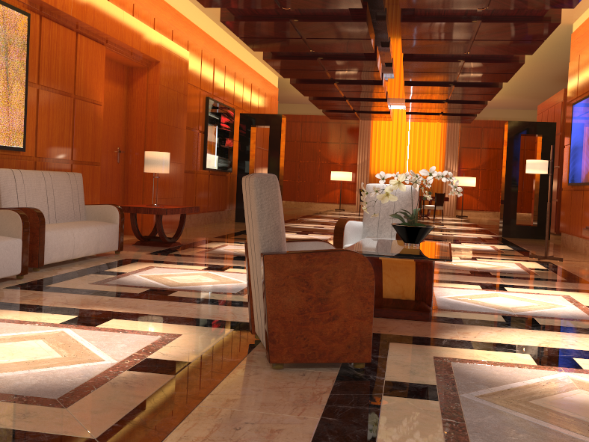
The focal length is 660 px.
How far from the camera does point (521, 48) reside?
418 inches

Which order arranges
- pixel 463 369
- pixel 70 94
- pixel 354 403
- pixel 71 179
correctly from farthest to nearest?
pixel 70 94, pixel 71 179, pixel 463 369, pixel 354 403

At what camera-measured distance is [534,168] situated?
9.43 metres

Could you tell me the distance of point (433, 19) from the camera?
30.2ft

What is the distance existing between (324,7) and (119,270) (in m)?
4.49

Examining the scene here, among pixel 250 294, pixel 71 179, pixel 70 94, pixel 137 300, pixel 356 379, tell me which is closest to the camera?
pixel 356 379

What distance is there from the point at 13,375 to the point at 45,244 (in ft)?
11.2

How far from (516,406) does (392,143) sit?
2345cm

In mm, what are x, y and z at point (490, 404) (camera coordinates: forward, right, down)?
(2889, 850, 796)

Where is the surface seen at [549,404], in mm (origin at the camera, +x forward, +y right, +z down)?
(2927, 1121, 807)

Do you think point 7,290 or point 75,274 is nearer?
point 7,290

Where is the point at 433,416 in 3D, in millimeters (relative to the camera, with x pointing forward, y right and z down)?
(2713, 567, 792)

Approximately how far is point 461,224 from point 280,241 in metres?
16.4

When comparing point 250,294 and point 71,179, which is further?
point 71,179

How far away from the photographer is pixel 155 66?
10302mm

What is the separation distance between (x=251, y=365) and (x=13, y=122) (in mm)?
4674

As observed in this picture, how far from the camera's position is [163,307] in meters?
4.72

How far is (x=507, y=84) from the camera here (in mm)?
19509

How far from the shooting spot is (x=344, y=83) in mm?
15190

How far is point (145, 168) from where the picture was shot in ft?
29.1

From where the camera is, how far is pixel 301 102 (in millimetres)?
25878

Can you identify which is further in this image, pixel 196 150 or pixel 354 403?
pixel 196 150

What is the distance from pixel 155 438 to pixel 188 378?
0.73 meters
